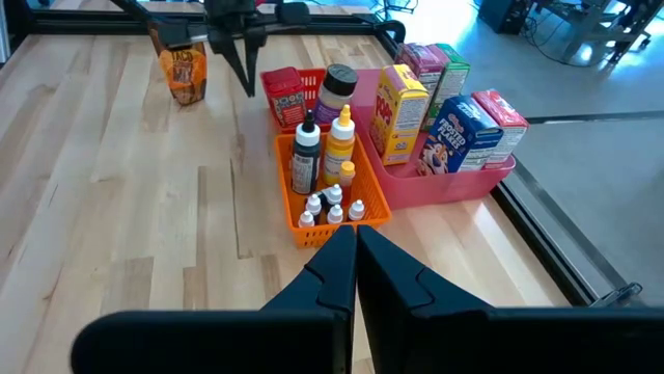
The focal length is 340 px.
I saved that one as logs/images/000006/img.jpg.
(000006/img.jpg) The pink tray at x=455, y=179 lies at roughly 0.424 m from the camera.
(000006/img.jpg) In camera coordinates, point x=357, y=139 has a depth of 0.448 m.
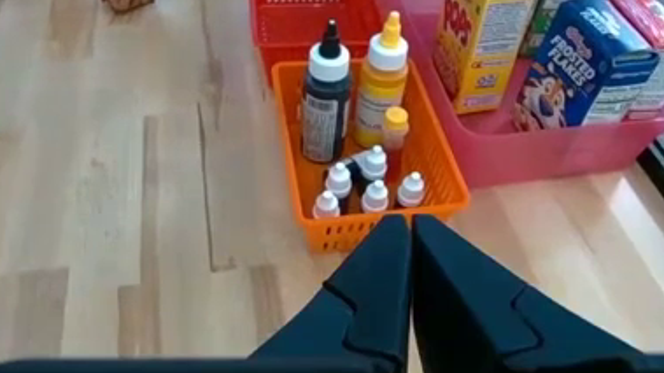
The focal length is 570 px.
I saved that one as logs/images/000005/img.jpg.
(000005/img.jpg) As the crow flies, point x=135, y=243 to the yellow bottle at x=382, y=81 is 0.203 m.
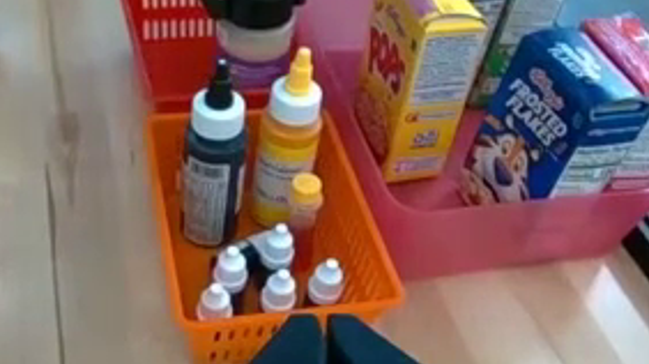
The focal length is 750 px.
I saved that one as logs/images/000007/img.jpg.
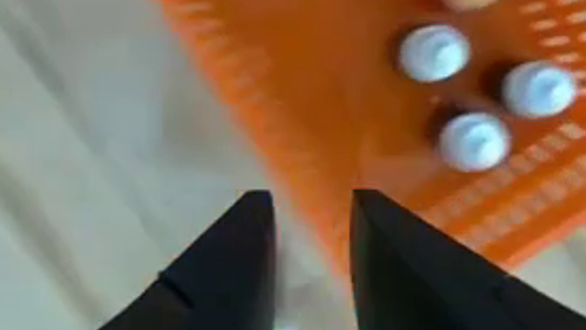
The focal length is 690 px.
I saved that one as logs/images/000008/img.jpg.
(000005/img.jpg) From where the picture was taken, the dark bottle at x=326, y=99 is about 0.396 m away.
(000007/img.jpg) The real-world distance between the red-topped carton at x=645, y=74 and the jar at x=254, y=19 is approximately 0.219 m.
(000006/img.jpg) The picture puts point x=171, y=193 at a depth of 0.427 m.
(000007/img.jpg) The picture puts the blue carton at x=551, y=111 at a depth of 0.417 m.
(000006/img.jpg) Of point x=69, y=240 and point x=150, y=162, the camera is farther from point x=150, y=162.
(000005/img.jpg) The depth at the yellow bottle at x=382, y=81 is 0.399 m.
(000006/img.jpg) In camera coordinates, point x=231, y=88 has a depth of 0.596 m.
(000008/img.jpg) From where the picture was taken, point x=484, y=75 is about 0.255 m away.
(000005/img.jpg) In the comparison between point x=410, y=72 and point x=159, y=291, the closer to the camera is point x=159, y=291.
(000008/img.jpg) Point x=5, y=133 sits 0.259 m from the camera.
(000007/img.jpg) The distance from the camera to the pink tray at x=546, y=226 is 0.445 m.
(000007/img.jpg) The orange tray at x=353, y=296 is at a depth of 0.397 m.
